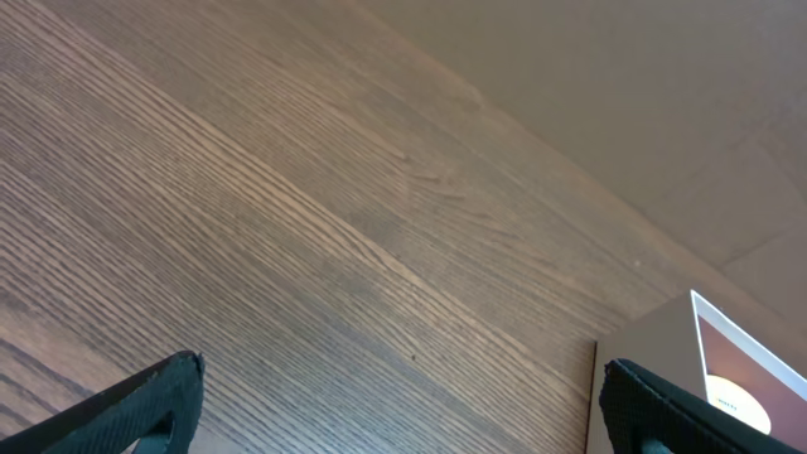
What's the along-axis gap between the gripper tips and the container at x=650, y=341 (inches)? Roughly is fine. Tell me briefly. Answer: Looking down the gripper's axis, the fingertips are behind the container at x=650, y=341 by 6 inches.
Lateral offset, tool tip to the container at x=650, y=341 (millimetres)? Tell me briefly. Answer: To be in line with the container at x=650, y=341, the fingertips should slide 182 millimetres right.
